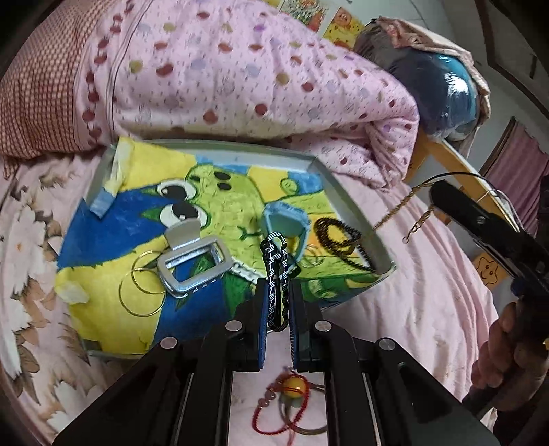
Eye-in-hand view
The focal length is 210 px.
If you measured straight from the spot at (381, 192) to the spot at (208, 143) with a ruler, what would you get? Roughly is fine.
39cm
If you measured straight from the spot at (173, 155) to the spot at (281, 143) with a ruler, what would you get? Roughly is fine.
20cm
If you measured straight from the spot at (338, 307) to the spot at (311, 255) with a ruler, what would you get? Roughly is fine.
7cm
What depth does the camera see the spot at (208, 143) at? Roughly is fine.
27cm
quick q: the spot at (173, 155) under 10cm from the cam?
No
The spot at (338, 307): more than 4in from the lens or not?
Yes
